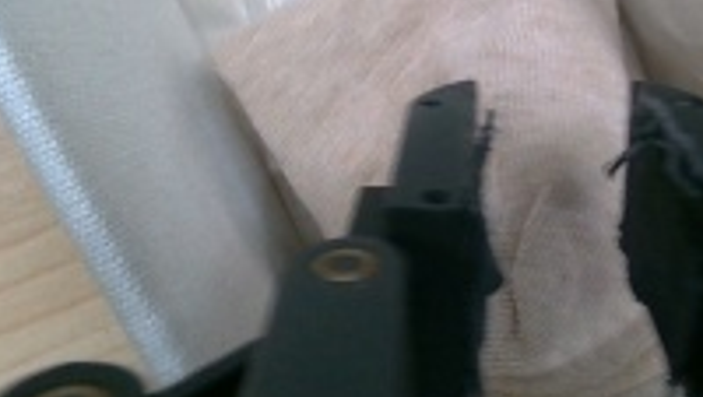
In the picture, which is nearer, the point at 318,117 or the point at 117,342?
the point at 318,117

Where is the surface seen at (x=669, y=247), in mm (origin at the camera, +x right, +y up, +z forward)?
(37, -6, 85)

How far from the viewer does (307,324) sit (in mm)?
68

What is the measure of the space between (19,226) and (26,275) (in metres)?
0.011

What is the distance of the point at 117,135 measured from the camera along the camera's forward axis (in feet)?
0.342

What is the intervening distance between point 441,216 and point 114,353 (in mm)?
133

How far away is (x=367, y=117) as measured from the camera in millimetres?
147

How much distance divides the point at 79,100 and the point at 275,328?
4.5cm

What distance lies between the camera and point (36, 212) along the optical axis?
18.6cm

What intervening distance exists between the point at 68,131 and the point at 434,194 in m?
0.041

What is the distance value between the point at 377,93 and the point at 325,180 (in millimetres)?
20

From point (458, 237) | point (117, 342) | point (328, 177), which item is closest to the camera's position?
point (458, 237)

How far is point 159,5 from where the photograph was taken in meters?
0.161

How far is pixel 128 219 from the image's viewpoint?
0.095 metres

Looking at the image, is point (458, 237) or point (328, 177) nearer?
point (458, 237)

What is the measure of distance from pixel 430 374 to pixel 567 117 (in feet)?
0.196

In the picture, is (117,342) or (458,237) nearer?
(458,237)

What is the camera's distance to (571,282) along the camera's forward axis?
0.390 ft

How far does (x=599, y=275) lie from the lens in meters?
0.121

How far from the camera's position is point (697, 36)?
0.133 metres

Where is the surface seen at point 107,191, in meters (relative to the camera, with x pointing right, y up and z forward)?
(-0.027, 0.001, 0.093)

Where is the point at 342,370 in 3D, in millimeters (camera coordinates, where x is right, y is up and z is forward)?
(0, -14, 63)

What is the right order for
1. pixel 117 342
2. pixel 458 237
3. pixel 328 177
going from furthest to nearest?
pixel 117 342, pixel 328 177, pixel 458 237
